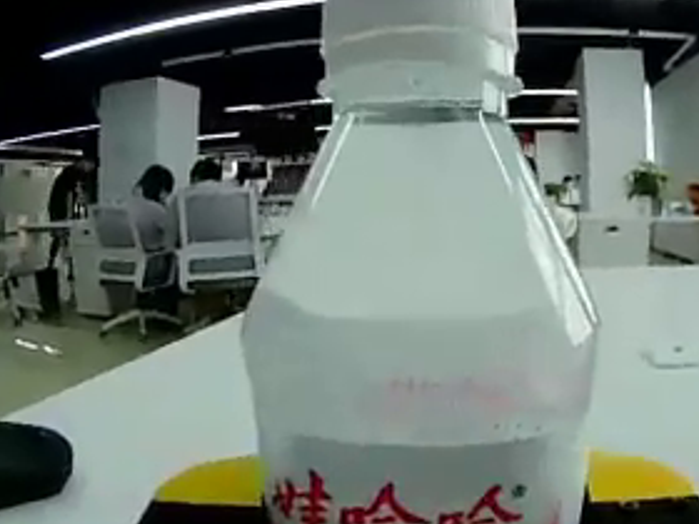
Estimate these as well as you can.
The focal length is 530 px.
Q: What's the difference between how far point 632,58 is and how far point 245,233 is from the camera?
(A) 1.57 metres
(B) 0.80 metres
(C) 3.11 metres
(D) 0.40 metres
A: A
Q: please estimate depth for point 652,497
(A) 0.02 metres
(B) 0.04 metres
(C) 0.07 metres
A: C
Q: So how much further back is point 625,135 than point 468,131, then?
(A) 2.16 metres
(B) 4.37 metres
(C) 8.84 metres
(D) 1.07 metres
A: B
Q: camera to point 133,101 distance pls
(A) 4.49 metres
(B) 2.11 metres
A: A
